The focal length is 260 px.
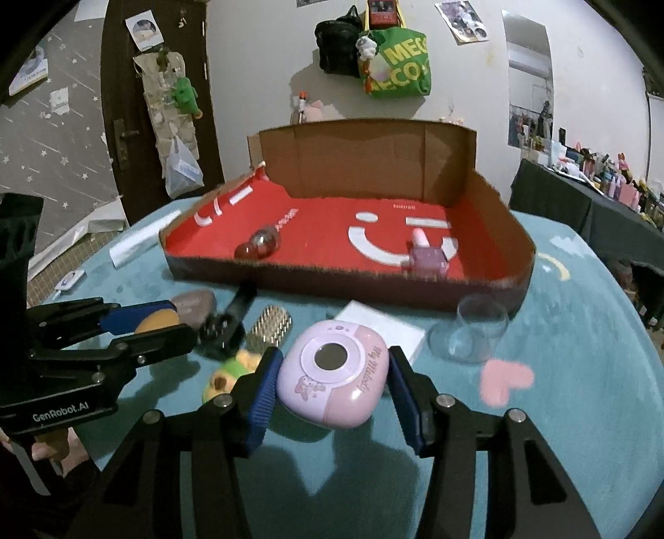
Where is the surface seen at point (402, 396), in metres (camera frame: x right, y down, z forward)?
(0.026, 0.041, 0.087)

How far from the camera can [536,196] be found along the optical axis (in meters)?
0.867

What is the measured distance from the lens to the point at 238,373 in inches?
5.04

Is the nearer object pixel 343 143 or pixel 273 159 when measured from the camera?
pixel 343 143

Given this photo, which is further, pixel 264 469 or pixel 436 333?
pixel 436 333

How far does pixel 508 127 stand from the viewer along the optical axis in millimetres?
899

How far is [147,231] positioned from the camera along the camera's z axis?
1.138ft

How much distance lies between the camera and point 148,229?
0.349 m

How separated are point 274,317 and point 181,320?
0.286 ft

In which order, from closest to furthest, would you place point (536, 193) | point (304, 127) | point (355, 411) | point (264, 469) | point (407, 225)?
point (355, 411) < point (264, 469) < point (407, 225) < point (304, 127) < point (536, 193)

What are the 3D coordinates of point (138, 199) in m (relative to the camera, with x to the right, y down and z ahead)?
(-0.931, -0.425, 0.901)

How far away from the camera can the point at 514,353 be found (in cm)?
15.5

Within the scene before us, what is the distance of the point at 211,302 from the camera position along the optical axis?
0.686 feet

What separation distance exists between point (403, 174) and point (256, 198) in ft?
0.788

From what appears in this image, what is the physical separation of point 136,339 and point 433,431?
142mm

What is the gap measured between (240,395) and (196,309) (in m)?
0.144

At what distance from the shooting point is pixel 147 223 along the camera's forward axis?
1.552 ft
